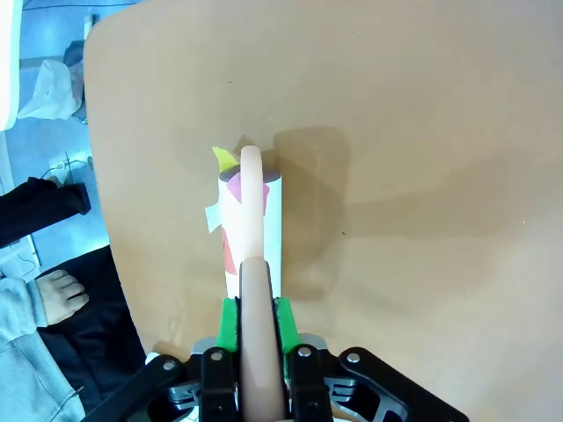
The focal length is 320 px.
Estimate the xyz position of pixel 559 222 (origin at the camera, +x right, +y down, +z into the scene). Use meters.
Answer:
(0.183, 0.004, 0.154)

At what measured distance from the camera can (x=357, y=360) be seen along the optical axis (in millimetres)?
106

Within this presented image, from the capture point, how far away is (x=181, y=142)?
27.5 centimetres

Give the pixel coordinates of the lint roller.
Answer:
(251, 221)

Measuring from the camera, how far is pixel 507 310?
19.4cm

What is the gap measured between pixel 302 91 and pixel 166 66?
131mm

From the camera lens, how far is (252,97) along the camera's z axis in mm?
226

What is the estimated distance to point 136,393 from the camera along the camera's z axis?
0.283 feet

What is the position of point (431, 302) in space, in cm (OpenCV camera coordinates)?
(11.5, 6.7, 22.4)

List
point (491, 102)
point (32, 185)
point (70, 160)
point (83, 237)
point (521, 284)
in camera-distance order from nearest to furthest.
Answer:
1. point (491, 102)
2. point (521, 284)
3. point (32, 185)
4. point (70, 160)
5. point (83, 237)

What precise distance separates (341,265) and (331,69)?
146mm

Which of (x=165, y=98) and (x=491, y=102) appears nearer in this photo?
(x=491, y=102)

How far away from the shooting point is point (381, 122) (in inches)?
7.56

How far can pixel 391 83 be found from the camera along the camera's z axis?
0.179m

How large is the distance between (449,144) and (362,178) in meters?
0.064

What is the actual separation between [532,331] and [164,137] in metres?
0.362

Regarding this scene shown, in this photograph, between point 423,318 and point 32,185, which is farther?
point 32,185

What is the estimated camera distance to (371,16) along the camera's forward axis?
0.166 m
